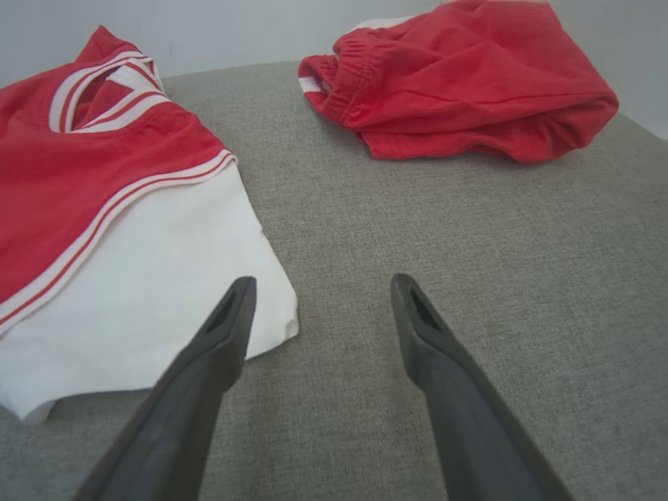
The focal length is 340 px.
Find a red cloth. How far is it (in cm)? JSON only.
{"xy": [472, 78], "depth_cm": 18.9}
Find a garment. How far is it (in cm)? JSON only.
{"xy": [65, 270], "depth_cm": 15.8}
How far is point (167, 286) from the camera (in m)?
0.154
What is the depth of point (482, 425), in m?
0.064
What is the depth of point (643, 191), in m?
0.188
